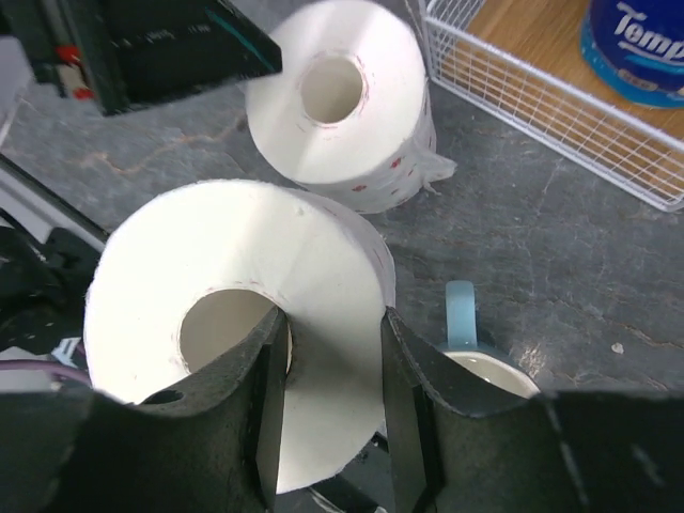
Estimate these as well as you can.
nearer of the table at 513,235 and the spot at 371,143 ... the spot at 371,143
the spot at 206,320 depth ... 14.4 centimeters
lens-to-spot at 165,267 distance ... 13.7 centimeters
direct distance the spot at 558,109–the table at 513,235 ... 9.2 centimeters
the spot at 384,37 distance from lens ... 23.1 centimeters
distance camera to the spot at 104,296 ... 14.0 centimeters
measured depth of the spot at 558,109 ... 26.9 centimeters
